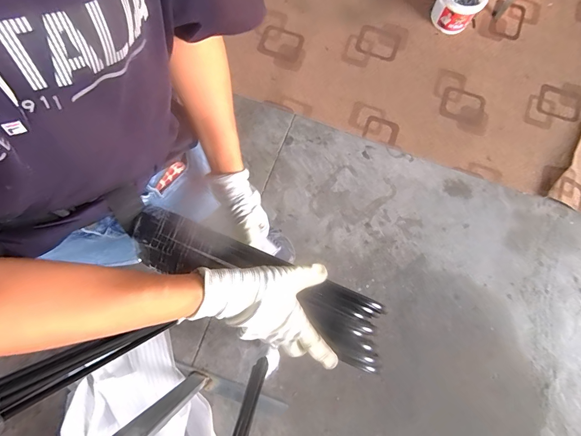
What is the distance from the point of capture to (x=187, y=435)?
1.128 meters

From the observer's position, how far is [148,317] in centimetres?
29.4

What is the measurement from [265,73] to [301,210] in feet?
1.911

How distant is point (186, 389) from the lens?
110.8 centimetres

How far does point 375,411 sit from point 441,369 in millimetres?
272

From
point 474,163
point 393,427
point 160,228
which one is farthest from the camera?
point 474,163

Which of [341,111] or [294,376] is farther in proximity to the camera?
[341,111]

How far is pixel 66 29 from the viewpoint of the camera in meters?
0.182

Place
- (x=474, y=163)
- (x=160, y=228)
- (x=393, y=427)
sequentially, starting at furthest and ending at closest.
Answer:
(x=474, y=163)
(x=393, y=427)
(x=160, y=228)

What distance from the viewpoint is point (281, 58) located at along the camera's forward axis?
4.527 feet

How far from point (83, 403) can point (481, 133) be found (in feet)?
5.601

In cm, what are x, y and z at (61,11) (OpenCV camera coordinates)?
(-11.6, -10.5, 17.5)

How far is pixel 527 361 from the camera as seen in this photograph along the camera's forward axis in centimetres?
113.1

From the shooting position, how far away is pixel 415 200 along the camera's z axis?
127.9 centimetres

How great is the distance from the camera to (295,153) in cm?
132.9

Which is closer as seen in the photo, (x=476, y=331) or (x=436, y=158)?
(x=476, y=331)

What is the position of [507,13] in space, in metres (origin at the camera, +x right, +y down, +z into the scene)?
(0.939, -0.882, 1.382)

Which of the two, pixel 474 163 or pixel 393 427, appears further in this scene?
pixel 474 163

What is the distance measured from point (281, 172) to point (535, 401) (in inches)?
47.77

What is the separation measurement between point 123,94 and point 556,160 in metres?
1.525

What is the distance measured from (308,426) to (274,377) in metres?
0.194

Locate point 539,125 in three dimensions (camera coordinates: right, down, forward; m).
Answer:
(1.001, -0.373, 1.282)

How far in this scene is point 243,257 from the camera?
1.325 feet
